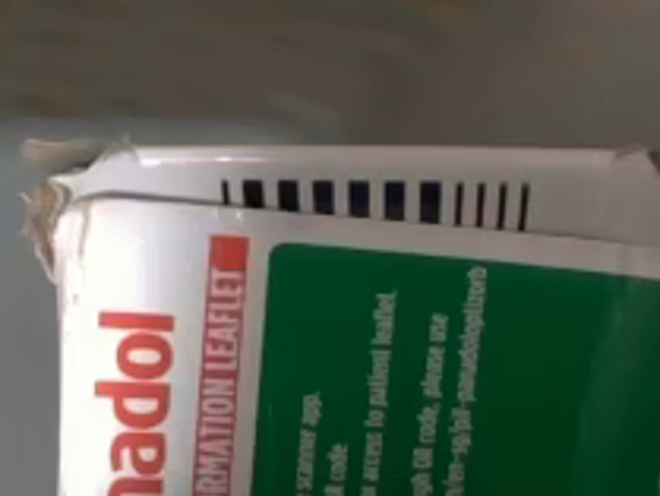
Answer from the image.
Point (487, 206) appears at a camera distance of 0.072 m.
From the lens, point (535, 140) is about 0.332 m away.
The distance from the camera to point (538, 162) is 0.072 m.
